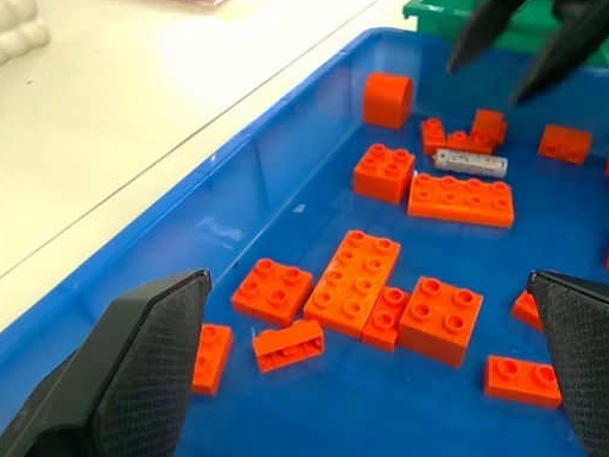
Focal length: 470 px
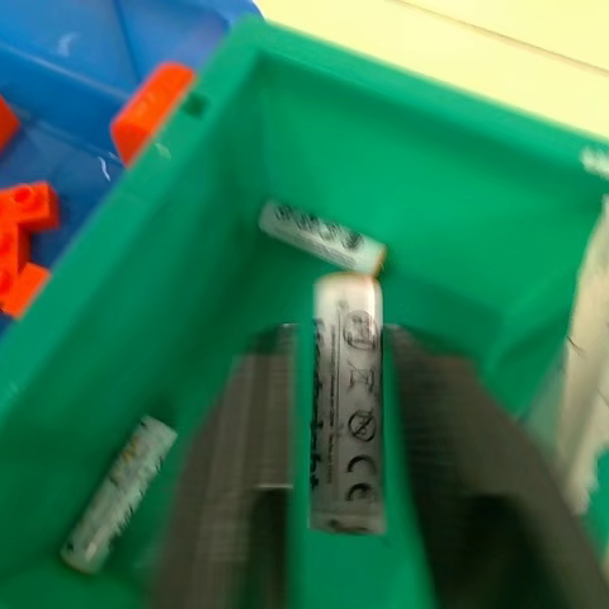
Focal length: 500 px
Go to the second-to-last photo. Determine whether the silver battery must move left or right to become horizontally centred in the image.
left
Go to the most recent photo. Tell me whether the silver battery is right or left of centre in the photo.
left
